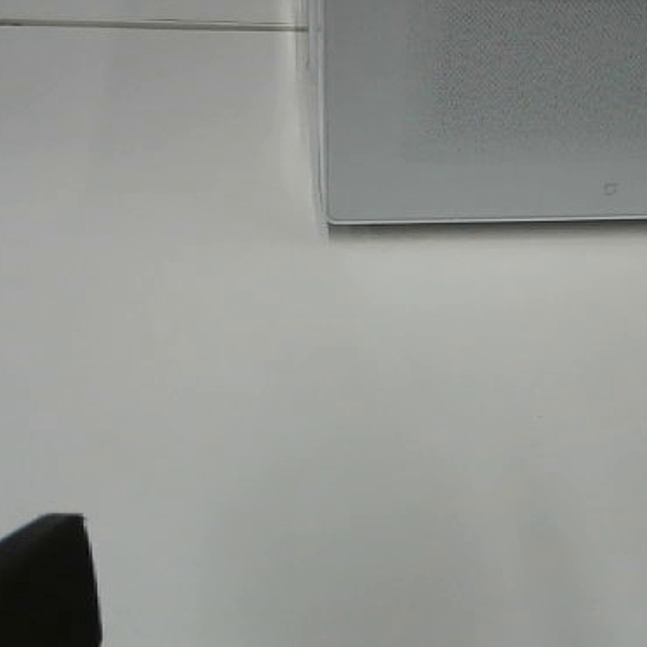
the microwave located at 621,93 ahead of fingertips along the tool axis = 38.0 cm.
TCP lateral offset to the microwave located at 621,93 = 10.1 cm right.
